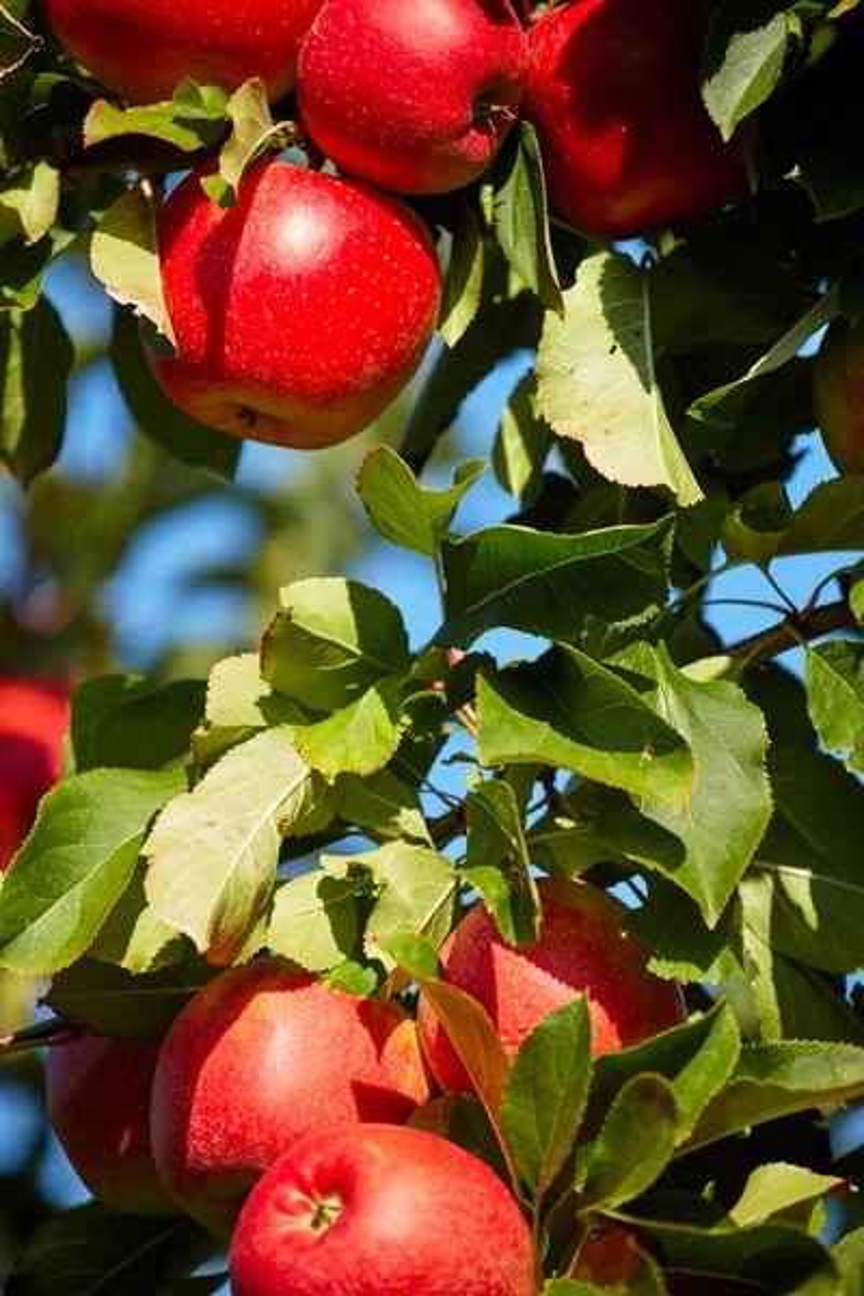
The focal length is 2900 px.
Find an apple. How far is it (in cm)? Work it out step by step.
Pixel: (294, 305)
Endpoints: (150, 353), (437, 262)
Span in pixels = sqrt((437 - 150)**2 + (353 - 262)**2) = 301 px
Physical span ~ 8.3 cm
Distance = focal length * physical span / span in pixels = 2900 * 8.3 / 301 = 80.0 cm
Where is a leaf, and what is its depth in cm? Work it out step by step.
Pixel: (716, 780)
Endpoints: (664, 646), (718, 921)
Span in pixels = sqrt((718 - 664)**2 + (921 - 646)**2) = 280 px
Physical span ~ 7.1 cm
Distance = focal length * physical span / span in pixels = 2900 * 7.1 / 280 = 73.5 cm
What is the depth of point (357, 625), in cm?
77.4
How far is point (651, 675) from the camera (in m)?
0.744
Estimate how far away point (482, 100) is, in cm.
79.2
